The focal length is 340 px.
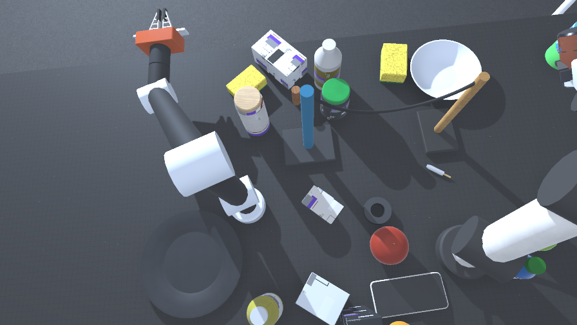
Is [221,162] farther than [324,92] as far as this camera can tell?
No

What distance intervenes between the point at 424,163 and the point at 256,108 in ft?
1.367

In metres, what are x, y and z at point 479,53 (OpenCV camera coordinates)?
(0.500, -0.286, 0.894)

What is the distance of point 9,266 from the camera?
2.637 ft

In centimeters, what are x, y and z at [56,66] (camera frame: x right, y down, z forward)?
(-123.6, -51.2, 181.7)

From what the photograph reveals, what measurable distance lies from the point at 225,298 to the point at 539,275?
67.2cm

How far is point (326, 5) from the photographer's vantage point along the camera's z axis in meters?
1.821

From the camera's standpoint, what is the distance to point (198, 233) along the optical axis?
794mm

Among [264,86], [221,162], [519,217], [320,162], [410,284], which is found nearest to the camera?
[221,162]

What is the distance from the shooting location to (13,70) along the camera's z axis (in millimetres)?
1827

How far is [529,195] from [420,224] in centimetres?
25.7

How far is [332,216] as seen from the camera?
0.789 meters

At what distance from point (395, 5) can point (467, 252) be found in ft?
5.105

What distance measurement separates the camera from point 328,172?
82.2cm

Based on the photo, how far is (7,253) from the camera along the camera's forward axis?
0.814 m

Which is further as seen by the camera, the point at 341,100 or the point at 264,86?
the point at 264,86

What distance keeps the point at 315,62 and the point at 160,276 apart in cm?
60.5

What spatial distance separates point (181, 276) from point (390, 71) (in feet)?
2.280

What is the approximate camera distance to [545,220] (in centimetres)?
46.6

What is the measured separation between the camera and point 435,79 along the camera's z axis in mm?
875

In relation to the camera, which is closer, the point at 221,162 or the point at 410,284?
the point at 221,162

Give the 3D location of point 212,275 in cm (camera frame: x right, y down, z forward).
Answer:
(-16.9, 25.3, 76.3)

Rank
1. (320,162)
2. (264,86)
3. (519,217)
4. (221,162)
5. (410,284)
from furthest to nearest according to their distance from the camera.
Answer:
(264,86)
(320,162)
(410,284)
(519,217)
(221,162)
